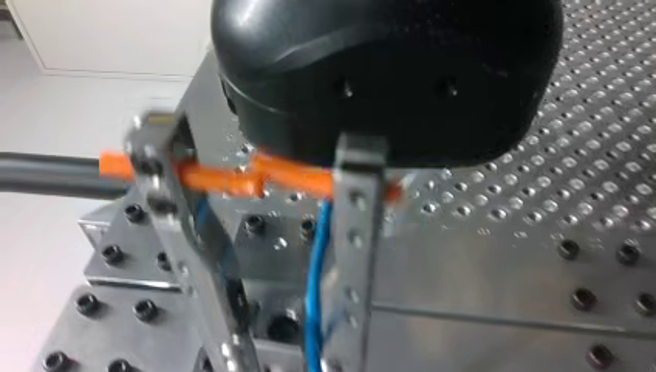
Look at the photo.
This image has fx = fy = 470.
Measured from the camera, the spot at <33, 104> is one hundred fifty-four centimetres away.
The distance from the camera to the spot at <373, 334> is twenty-two centimetres.
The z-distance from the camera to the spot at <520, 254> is twenty-five centimetres.
